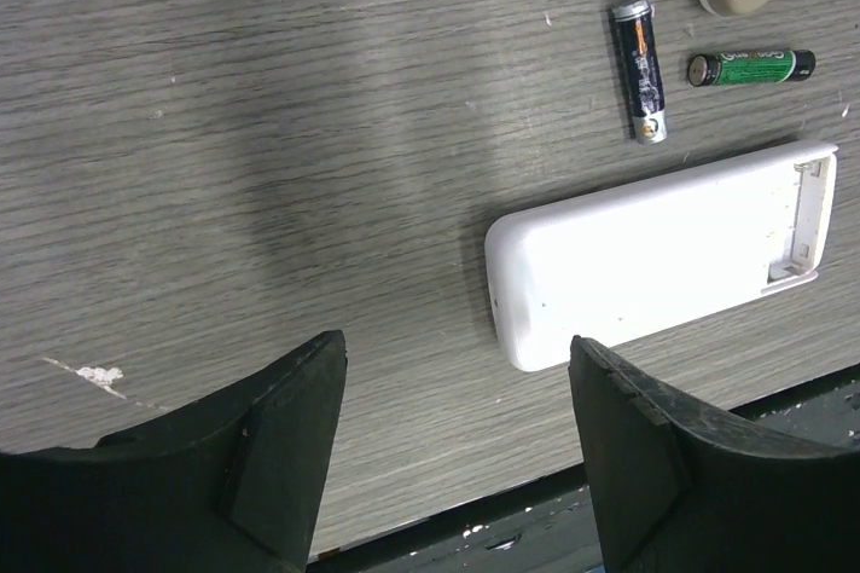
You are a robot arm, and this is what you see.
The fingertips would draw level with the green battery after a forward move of 7.8 cm.
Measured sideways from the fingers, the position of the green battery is 10.4 cm right.
